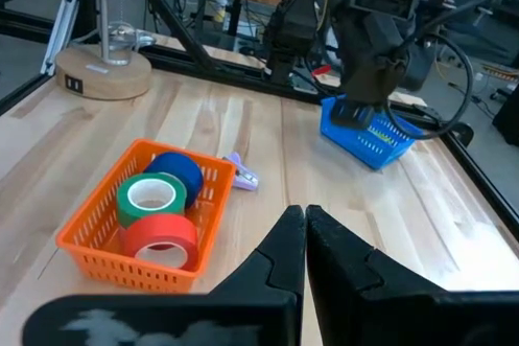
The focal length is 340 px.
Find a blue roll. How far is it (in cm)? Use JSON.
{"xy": [170, 163], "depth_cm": 34.6}
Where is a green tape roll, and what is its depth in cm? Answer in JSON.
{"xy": [151, 192], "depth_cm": 32.0}
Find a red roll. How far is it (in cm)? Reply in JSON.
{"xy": [161, 236], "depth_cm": 26.8}
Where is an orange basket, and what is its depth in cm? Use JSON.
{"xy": [147, 279], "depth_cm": 27.0}
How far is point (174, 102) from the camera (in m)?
0.555
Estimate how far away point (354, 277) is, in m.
0.065
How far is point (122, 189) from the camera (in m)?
0.309
